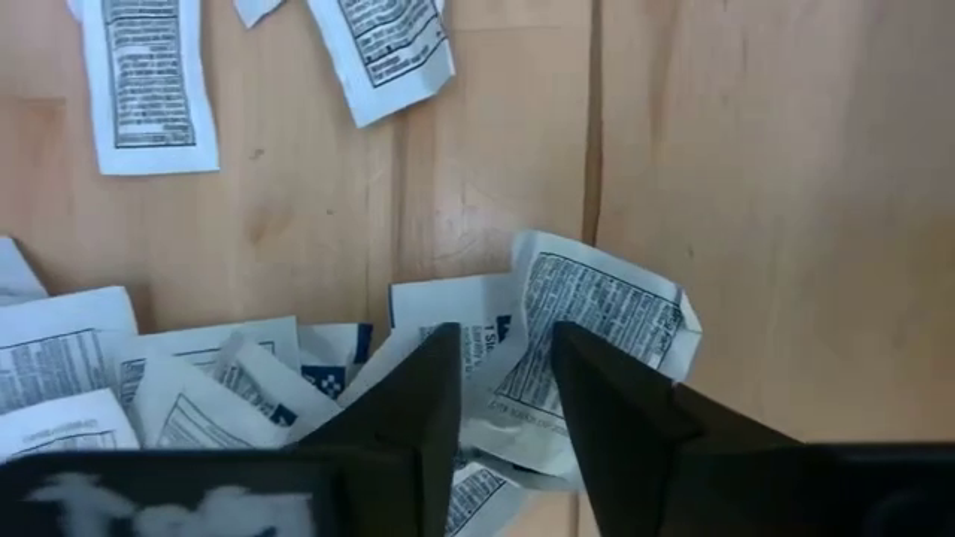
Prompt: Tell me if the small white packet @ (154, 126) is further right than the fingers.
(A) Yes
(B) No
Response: B

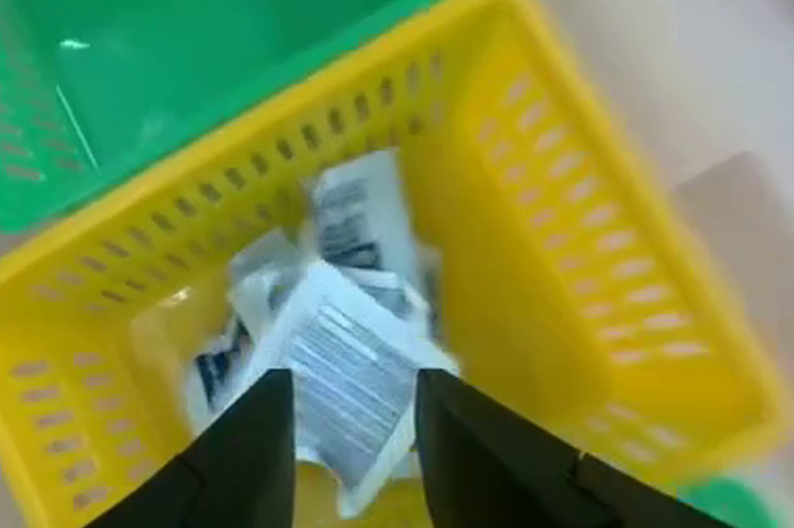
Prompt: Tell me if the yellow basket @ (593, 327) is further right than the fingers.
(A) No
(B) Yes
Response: B

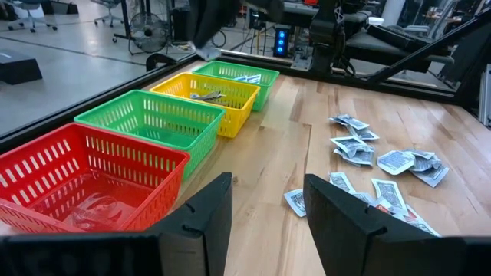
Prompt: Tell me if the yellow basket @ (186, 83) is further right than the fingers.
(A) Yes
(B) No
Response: B

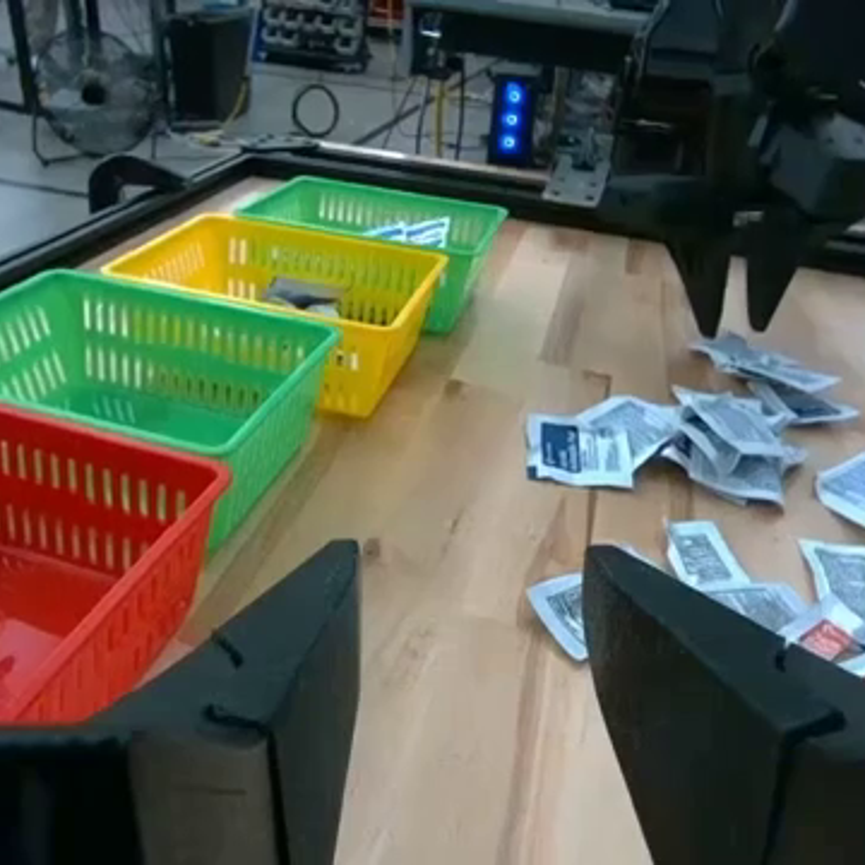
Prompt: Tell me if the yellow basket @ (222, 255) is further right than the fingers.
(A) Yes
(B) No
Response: B

